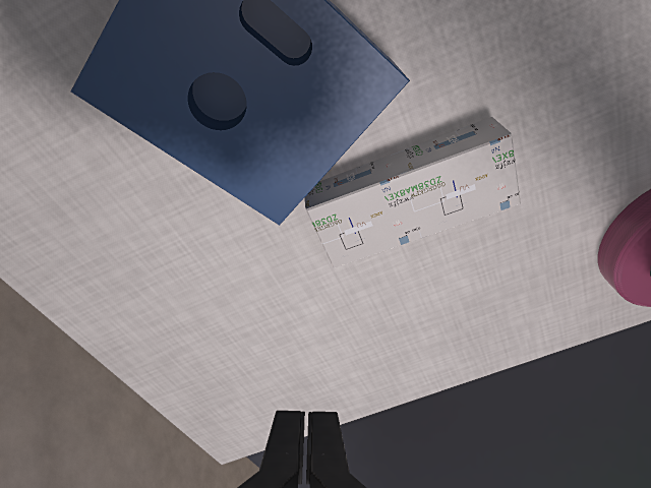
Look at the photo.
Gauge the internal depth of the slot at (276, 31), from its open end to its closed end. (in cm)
1.3 centimetres

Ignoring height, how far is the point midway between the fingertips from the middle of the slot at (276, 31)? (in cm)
7.7 centimetres

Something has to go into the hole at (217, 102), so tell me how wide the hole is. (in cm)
2.3 centimetres

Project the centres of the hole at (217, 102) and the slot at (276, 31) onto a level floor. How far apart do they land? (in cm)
3.6 centimetres

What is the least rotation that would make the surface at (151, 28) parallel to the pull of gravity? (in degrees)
90°

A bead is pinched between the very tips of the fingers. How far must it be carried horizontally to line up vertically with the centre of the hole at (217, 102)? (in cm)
5.9 centimetres

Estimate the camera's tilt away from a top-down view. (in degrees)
35°

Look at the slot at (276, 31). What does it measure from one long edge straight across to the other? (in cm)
1.4 centimetres

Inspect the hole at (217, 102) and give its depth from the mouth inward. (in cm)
1.2 centimetres

